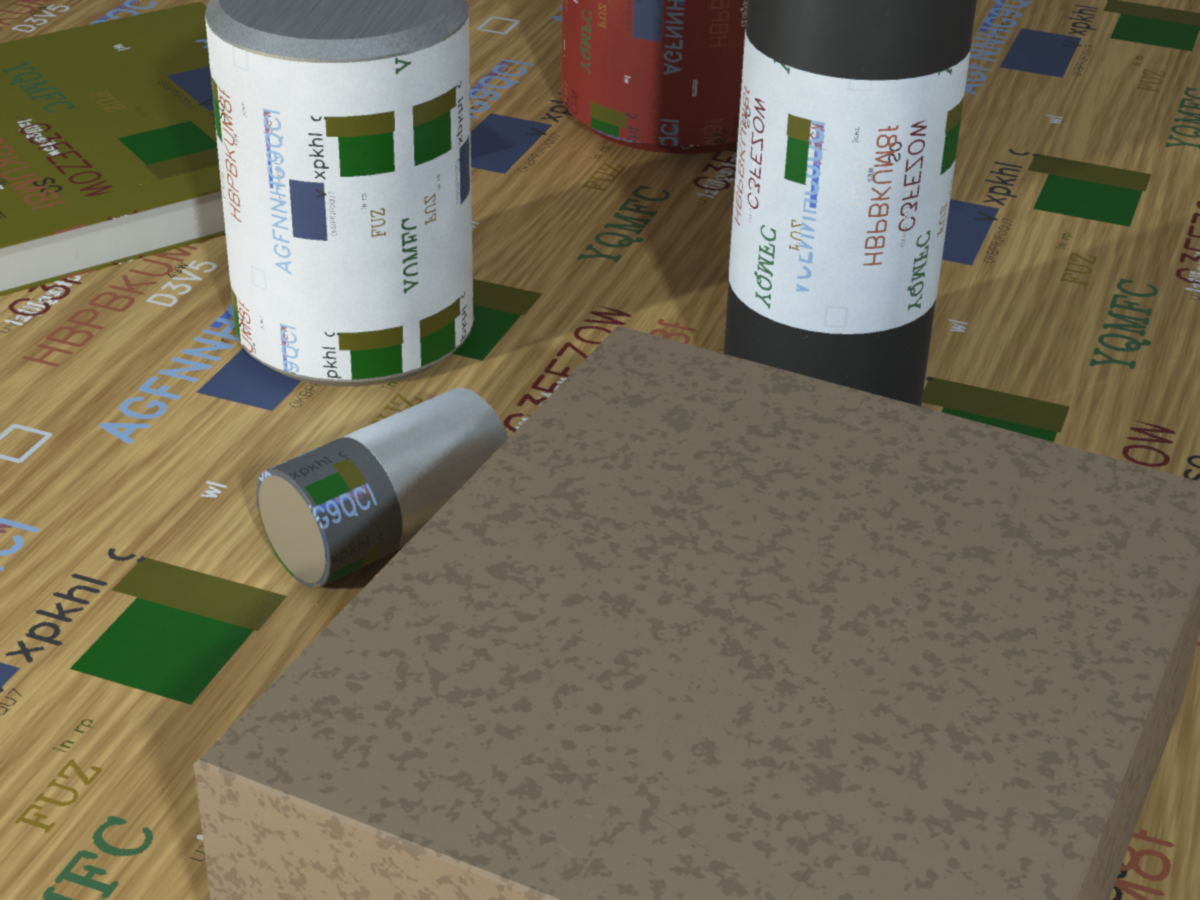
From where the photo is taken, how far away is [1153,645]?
0.396 metres

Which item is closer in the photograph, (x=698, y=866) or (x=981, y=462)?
(x=698, y=866)

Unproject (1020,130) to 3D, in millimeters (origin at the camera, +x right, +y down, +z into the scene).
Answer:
(161, -122, 751)

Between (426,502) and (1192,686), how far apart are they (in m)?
0.197

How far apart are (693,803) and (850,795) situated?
0.029m

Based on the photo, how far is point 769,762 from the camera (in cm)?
36.5

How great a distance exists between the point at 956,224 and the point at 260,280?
0.252m

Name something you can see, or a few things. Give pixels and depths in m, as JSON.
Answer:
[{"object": "can", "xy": [345, 182], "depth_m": 0.547}]

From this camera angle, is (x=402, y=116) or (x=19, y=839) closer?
(x=19, y=839)

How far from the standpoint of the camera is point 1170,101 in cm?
77.6

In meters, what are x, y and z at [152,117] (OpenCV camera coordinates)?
(-0.160, -0.119, 0.701)

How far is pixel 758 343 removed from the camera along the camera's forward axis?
556 millimetres

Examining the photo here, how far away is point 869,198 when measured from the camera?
0.519m

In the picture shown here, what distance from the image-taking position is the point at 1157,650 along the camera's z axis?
1.295ft

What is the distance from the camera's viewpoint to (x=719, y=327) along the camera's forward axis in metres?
0.623

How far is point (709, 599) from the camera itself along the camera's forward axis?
15.94 inches

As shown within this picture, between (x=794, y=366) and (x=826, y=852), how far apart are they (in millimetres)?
227

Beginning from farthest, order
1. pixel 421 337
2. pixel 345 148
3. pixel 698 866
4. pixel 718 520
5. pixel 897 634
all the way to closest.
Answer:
pixel 421 337 > pixel 345 148 > pixel 718 520 > pixel 897 634 > pixel 698 866
